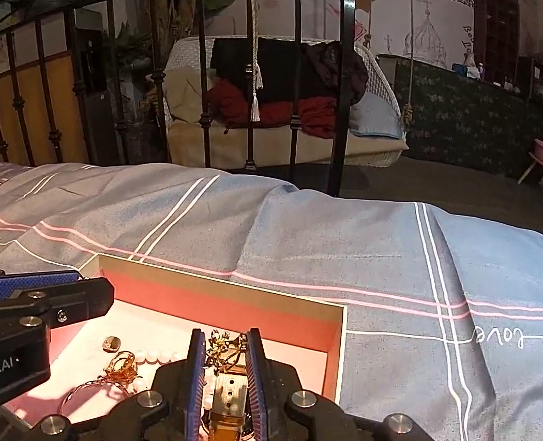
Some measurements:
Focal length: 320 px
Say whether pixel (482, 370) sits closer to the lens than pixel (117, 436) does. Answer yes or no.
no
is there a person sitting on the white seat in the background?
no, just fabric and cushions
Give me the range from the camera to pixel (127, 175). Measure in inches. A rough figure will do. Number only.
17
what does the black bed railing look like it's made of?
it looks like it's made of metal.
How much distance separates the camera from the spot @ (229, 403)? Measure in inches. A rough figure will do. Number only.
5
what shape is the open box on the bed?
rectangular
